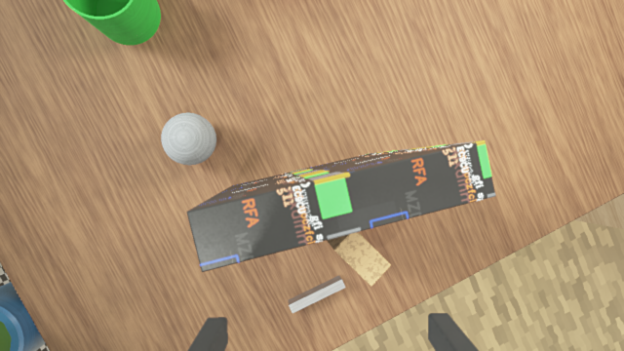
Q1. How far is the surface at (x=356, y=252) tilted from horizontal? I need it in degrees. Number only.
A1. 0

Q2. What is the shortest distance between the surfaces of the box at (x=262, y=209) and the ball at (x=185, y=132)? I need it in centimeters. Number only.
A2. 4

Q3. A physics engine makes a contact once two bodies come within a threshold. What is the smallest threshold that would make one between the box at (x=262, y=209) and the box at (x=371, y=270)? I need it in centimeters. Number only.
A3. 3

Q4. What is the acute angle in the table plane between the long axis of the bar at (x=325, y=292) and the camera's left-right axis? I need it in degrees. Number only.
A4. 24

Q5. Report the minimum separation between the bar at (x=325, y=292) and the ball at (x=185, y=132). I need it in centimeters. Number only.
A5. 19

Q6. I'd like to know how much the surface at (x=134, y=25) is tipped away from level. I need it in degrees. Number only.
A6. 90

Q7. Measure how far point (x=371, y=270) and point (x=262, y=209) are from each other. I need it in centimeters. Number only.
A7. 18

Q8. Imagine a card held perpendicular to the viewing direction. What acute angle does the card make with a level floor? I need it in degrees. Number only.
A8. 7

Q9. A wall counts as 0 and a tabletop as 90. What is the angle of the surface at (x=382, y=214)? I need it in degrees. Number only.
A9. 90

